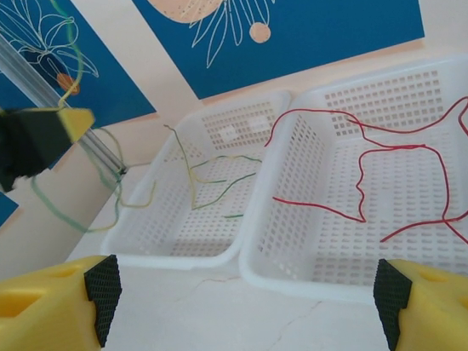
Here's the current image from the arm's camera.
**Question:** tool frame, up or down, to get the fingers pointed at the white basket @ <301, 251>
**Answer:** Move down.

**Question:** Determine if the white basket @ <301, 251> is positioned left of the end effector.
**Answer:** no

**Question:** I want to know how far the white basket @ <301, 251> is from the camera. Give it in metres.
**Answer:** Its depth is about 0.443 m.

